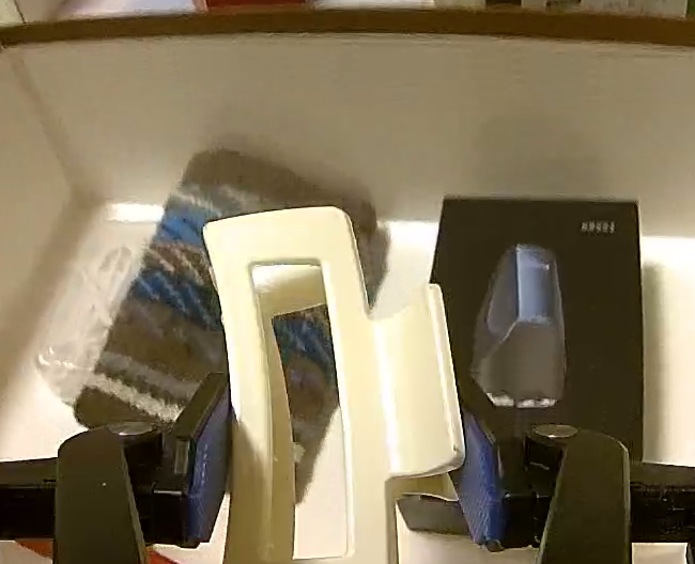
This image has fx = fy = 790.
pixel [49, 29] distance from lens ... 32.2 cm
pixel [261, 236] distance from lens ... 14.7 cm
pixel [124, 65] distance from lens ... 32.7 cm
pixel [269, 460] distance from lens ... 12.9 cm
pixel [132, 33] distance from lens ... 31.5 cm
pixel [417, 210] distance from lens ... 35.5 cm
